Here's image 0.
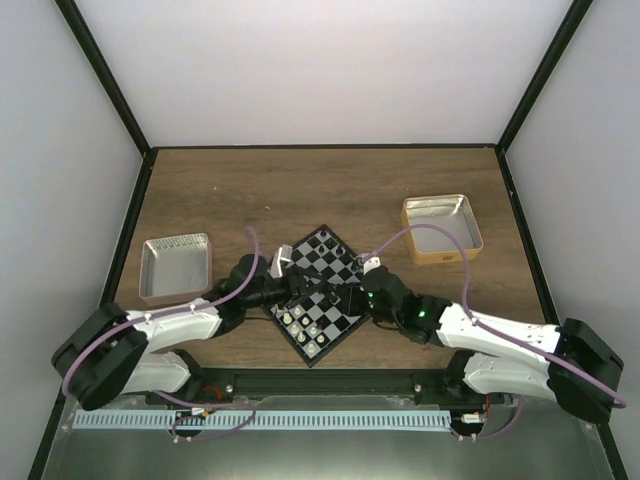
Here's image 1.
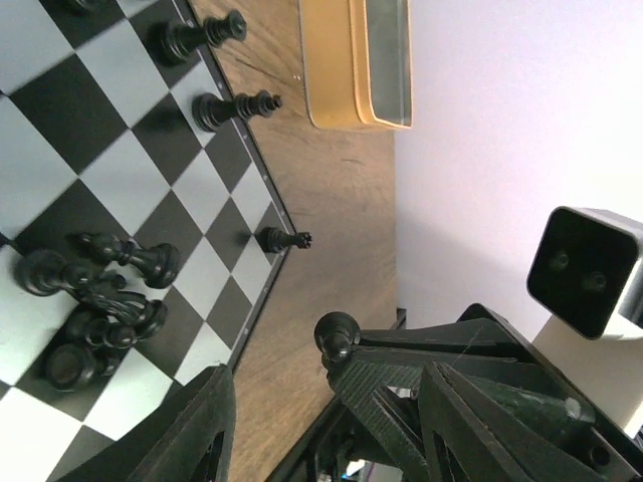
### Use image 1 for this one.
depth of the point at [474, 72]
Approximately 0.627 meters

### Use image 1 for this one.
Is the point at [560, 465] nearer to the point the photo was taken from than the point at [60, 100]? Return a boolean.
True

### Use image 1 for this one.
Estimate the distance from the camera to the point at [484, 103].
Approximately 0.627 meters

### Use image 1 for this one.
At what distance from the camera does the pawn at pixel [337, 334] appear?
Approximately 0.126 meters

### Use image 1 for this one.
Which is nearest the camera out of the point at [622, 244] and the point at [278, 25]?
The point at [622, 244]

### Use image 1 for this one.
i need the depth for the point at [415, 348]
Approximately 0.147 meters

